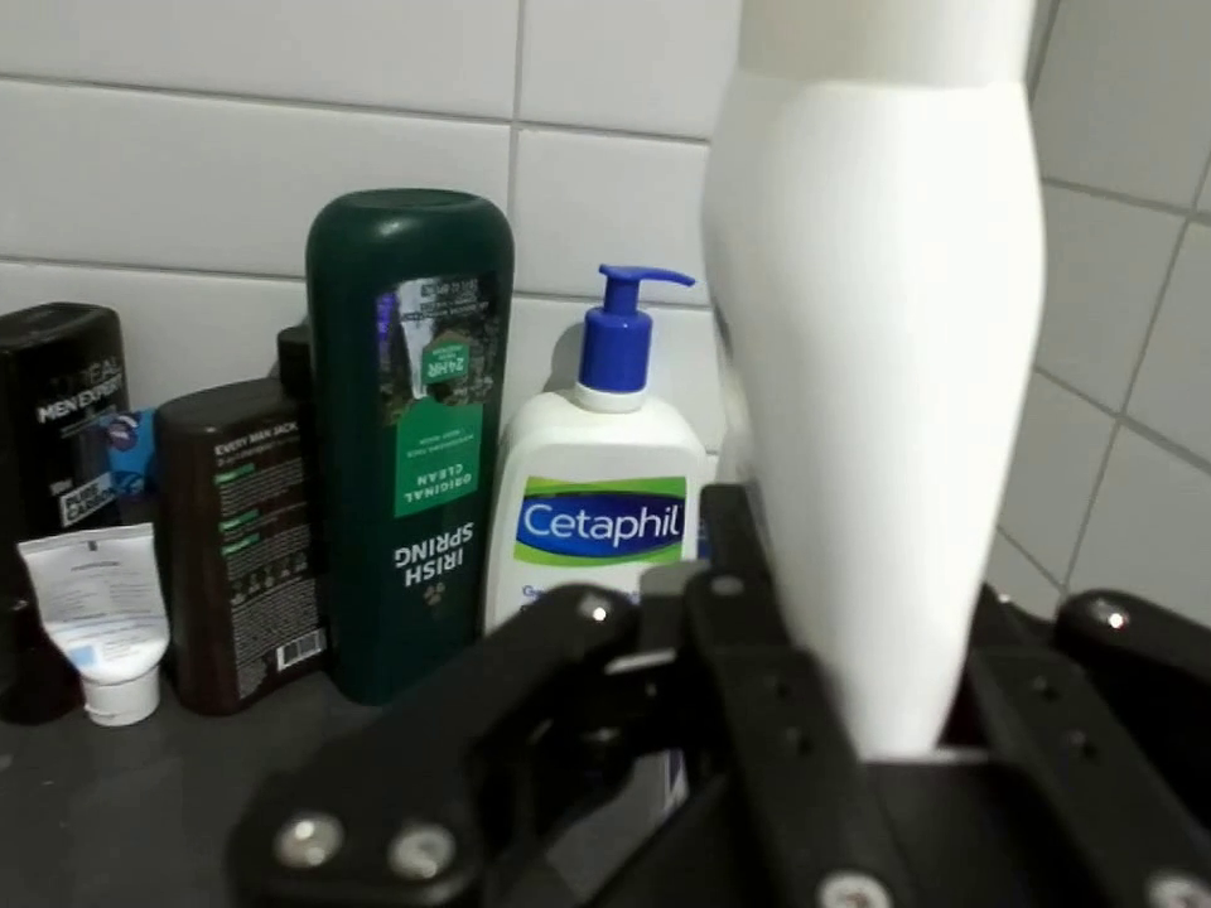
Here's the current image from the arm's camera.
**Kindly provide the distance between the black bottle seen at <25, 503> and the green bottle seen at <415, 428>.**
approx 15.5 cm

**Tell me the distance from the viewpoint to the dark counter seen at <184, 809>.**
36.6 cm.

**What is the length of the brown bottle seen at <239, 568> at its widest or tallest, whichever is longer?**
Estimated 14.4 cm.

